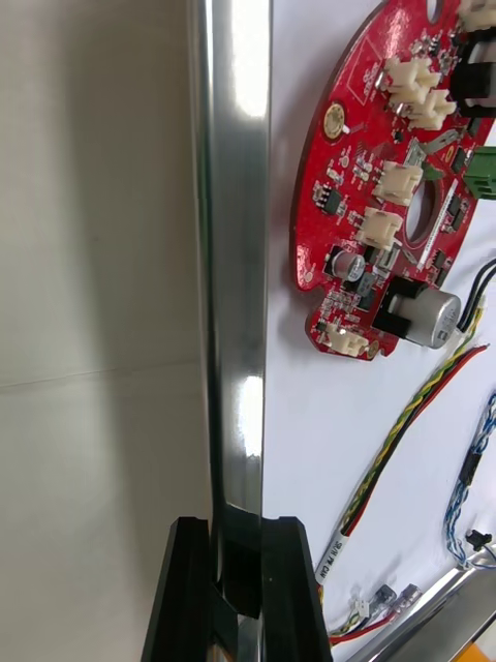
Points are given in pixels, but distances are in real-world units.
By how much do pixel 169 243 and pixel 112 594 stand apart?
0.14 m

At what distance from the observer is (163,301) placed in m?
0.13

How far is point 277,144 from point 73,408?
104mm

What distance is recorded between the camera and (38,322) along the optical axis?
0.12 metres

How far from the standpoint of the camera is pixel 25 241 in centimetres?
10.6

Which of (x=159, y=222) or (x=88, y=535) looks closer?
(x=159, y=222)

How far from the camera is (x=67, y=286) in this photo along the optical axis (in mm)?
115

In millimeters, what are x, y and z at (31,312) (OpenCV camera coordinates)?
(-58, -5, 113)

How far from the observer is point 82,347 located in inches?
4.83

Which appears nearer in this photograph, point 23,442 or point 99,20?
point 99,20

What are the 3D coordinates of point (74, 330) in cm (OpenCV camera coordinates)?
(-4.8, 0.0, 12.0)

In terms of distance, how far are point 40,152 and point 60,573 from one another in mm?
144

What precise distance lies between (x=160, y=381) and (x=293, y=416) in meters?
0.06

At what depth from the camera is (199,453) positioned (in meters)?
0.16

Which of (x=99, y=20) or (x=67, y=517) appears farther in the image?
(x=67, y=517)

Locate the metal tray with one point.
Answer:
(228, 260)

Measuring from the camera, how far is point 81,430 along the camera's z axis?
0.436 feet

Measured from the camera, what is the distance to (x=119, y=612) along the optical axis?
171mm

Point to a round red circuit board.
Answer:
(388, 198)
